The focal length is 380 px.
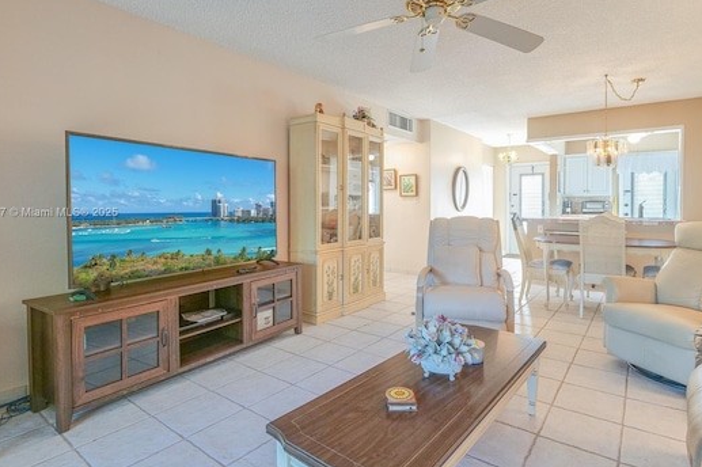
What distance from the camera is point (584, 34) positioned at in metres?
2.83

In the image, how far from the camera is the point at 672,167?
6.31m

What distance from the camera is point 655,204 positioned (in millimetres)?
6507

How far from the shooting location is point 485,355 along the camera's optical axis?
1.97 m

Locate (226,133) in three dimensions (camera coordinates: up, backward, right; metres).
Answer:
(0.89, -3.46, -1.09)

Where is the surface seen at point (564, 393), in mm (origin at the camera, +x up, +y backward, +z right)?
(-993, -2368, 1339)

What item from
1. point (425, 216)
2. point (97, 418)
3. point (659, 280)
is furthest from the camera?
point (425, 216)

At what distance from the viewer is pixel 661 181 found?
21.2ft

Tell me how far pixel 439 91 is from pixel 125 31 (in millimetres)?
3186

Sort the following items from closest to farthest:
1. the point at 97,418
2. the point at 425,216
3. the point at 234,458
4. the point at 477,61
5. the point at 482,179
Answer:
the point at 234,458 < the point at 97,418 < the point at 477,61 < the point at 425,216 < the point at 482,179

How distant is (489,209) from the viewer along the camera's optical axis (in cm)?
853

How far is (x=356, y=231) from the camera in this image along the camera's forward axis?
4.31 meters

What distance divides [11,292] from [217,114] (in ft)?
6.14

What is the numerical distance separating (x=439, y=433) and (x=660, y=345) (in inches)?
78.8

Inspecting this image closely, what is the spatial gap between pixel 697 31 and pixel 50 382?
16.3 ft

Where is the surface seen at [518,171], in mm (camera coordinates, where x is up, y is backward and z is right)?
(1403, -8360, 3789)

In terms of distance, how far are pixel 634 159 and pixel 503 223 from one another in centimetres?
281

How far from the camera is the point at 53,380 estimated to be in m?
2.26

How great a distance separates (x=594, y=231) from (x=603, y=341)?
1.37 m

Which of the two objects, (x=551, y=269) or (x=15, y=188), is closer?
(x=15, y=188)

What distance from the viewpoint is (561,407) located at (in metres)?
2.20

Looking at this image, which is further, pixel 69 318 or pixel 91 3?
pixel 91 3

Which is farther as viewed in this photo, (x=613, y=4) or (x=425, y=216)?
(x=425, y=216)
